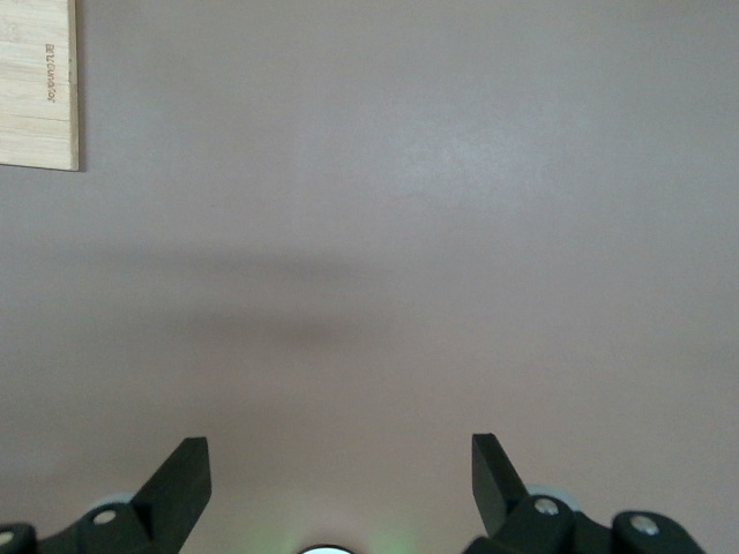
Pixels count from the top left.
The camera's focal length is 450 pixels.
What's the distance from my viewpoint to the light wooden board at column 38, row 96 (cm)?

Its depth is about 57.2 cm.

